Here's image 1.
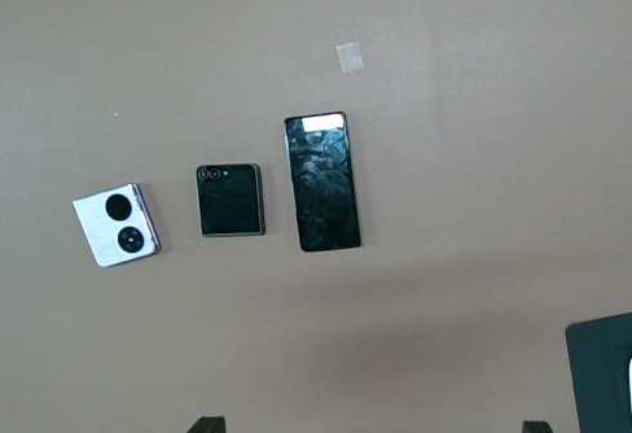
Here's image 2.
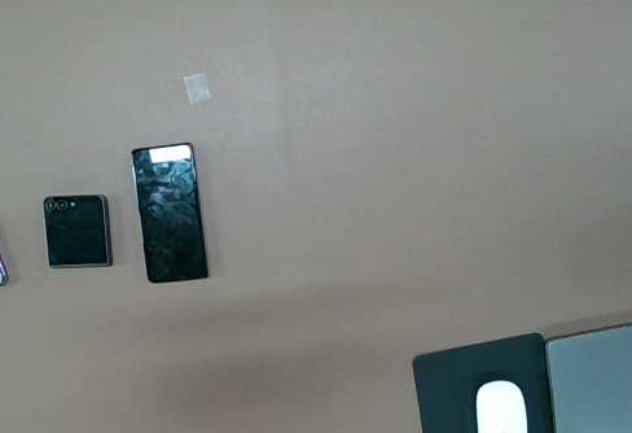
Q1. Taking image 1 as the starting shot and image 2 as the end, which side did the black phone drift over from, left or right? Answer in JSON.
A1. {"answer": "right"}

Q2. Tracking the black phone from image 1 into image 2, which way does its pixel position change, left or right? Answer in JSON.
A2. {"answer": "left"}

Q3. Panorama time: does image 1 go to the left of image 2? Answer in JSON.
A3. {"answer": "yes"}

